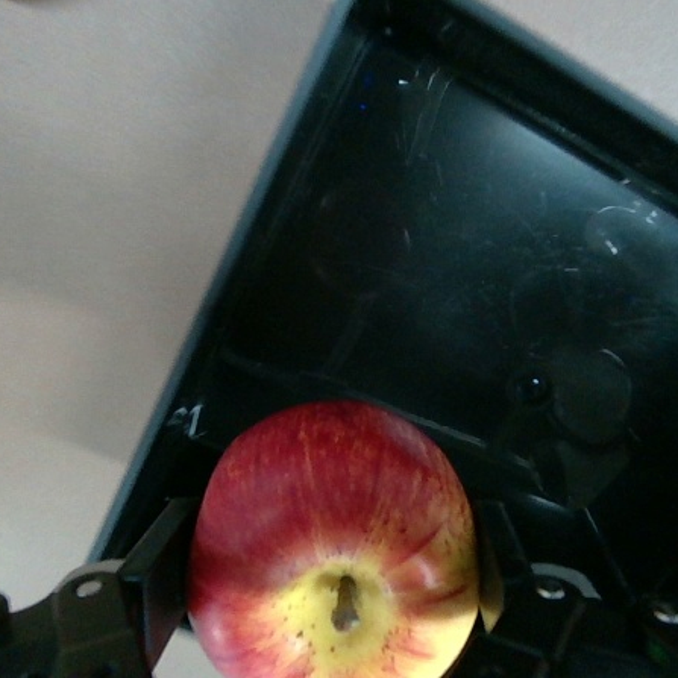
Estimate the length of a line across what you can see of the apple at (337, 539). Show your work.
Actual span: about 6.7 cm
Edges: (193, 539), (475, 539)
Span in the image = 475 - 193 = 282 px
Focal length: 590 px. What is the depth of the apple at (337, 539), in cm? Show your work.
Distance = focal length * actual span / span in the image = 590 * 6.7 / 282 = 14.0 cm
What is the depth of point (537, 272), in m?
0.271
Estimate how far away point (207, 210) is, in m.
0.260
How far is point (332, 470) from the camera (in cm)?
13.6
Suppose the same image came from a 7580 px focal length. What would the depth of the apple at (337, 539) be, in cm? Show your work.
Distance = focal length * actual span / span in the image = 7580 * 6.7 / 282 = 180.1 cm
